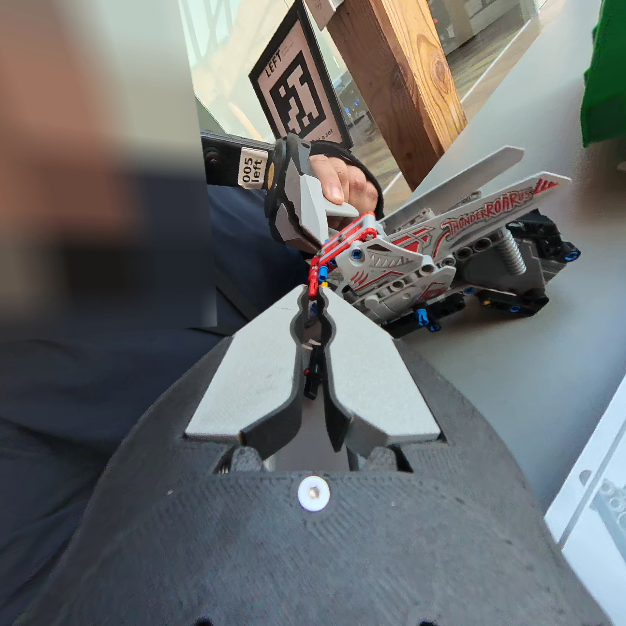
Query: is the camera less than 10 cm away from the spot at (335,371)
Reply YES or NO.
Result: YES.
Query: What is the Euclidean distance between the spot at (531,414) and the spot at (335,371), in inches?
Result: 4.1
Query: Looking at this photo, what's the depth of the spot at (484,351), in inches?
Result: 6.0
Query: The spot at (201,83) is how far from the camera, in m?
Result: 3.329
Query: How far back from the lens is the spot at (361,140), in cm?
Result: 400.4
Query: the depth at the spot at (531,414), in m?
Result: 0.120
